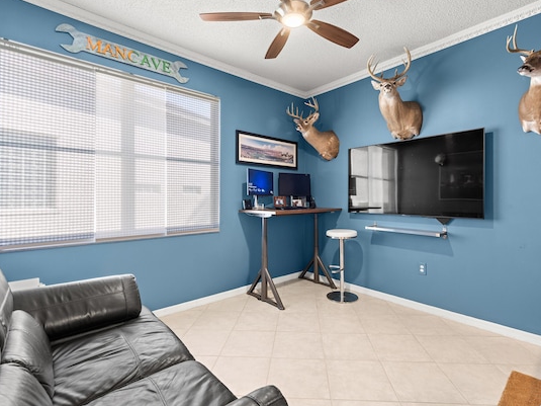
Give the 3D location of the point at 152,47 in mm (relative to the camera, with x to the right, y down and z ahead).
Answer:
(-1234, -1626, 2871)

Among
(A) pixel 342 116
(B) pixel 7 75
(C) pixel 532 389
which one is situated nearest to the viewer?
(C) pixel 532 389

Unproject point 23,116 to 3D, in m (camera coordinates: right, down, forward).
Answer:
(-1.95, -0.68, 2.19)

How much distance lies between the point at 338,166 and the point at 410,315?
206cm

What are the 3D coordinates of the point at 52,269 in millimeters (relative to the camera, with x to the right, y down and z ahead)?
(-1838, 561, 2335)

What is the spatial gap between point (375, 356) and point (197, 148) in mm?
2705

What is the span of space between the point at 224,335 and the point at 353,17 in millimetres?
3138

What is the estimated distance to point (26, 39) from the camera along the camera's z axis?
2216 mm

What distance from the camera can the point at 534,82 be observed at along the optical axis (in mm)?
2172

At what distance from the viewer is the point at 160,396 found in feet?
3.66

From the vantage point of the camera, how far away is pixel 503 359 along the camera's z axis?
2108 mm

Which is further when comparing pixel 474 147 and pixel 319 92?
pixel 319 92

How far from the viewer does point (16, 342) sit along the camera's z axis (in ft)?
3.72

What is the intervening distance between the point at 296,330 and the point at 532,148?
2.64 meters

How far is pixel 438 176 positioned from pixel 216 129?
2.54m

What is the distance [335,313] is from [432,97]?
8.44 feet

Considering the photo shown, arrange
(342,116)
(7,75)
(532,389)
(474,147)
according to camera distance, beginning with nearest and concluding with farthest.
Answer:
1. (532,389)
2. (7,75)
3. (474,147)
4. (342,116)

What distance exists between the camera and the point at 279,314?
2.97 metres

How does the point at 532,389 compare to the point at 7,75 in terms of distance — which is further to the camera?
the point at 7,75

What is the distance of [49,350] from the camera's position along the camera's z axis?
137 centimetres

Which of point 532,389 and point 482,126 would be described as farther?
point 482,126

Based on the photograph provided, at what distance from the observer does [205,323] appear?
2764 millimetres

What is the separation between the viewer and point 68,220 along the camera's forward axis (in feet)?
7.90
